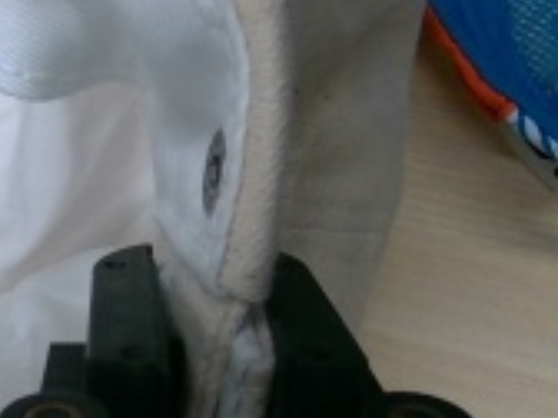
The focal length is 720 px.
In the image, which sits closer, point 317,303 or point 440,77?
point 317,303

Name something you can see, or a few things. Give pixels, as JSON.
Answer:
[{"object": "white cap", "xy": [91, 111]}]

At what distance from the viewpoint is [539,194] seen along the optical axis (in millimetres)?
198

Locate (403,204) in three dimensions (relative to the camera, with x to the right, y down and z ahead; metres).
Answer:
(0.031, -0.001, 0.199)

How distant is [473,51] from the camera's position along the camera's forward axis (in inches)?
6.80

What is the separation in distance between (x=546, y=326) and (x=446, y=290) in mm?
25

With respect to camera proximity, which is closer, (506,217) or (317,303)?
(317,303)

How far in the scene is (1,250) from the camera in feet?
0.636

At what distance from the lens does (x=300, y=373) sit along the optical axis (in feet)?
0.249

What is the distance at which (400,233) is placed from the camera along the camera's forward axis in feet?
0.655

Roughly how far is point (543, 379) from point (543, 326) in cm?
1.4

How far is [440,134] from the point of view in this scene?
0.651ft

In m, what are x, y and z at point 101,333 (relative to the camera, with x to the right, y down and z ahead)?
(-0.020, 0.014, 0.079)

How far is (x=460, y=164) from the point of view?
0.198 meters

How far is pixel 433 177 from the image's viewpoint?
199 millimetres

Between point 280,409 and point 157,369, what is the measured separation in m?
0.014

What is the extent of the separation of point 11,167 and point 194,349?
131mm
